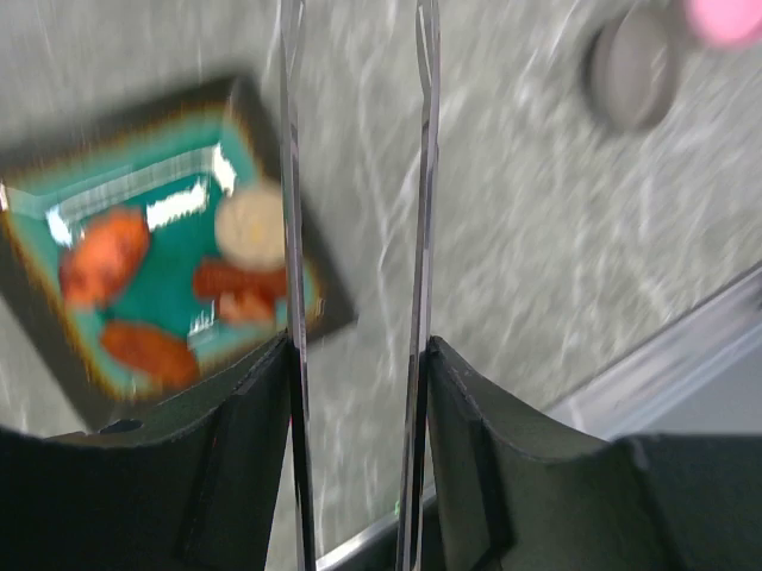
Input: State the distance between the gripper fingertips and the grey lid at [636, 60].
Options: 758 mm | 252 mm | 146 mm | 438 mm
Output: 438 mm
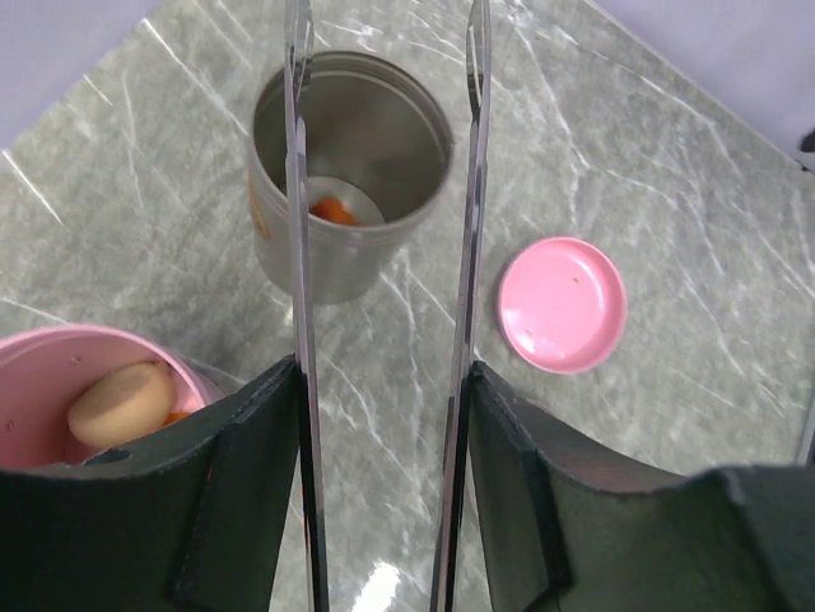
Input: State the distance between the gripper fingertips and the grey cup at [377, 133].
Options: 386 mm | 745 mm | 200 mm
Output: 200 mm
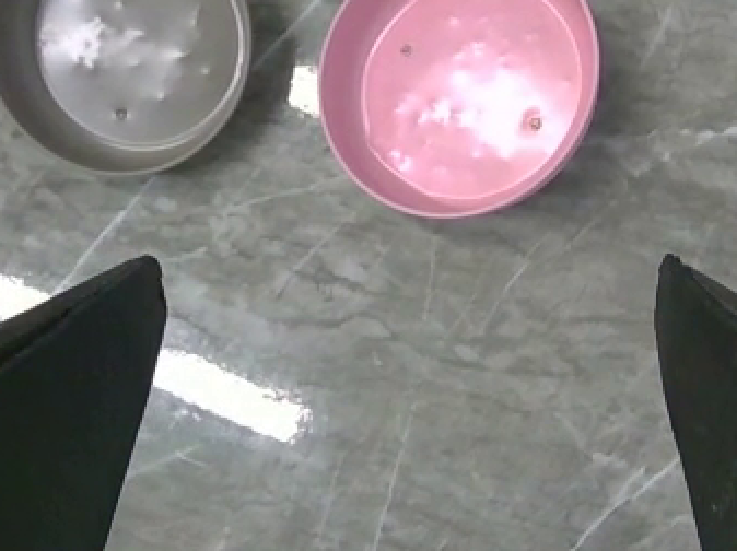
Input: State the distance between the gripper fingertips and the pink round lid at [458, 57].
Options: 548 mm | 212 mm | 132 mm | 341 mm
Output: 212 mm
